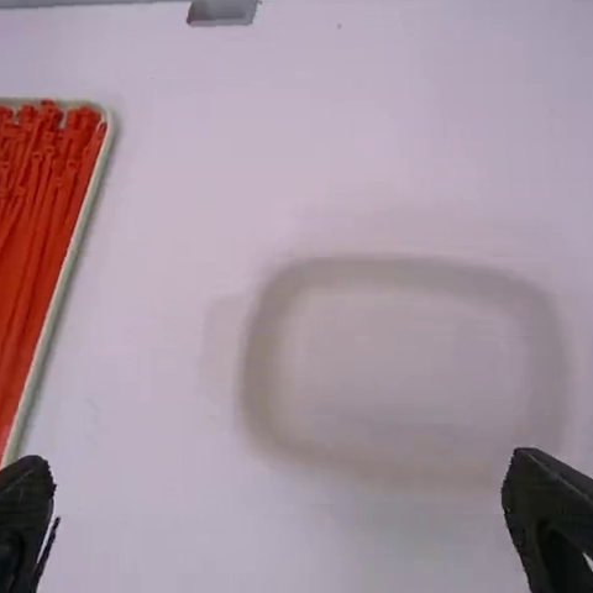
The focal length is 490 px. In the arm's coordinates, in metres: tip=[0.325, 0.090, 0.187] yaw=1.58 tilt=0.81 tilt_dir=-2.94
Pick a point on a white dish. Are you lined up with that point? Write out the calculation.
White dish: at (399, 358)
Going straight down, the gripper lands at: (351, 473)
Offset right in the image ≈ 0.035 m
Offset up in the image ≈ 0.070 m
Image right, in the arm's axes = (cos(yaw), sin(yaw)) = (cos(1.58), sin(1.58)) = (-0.009, 1.000)
Image up, in the arm's axes = (-sin(yaw), cos(yaw)) = (-1.000, -0.009)
Move = offset right * image right + offset up * image up = 0.035 * (-0.009, 1.000) + 0.070 * (-1.000, -0.009) = (-0.070, 0.034) m
New position = tip + move = (0.325, 0.090) + (-0.070, 0.034) = (0.255, 0.124) m
Length of the move = sqrt((-0.070)^2 + 0.034^2) = 0.078 m
Lined up (within 0.02 m)? 0.078 >= 0.02, so no
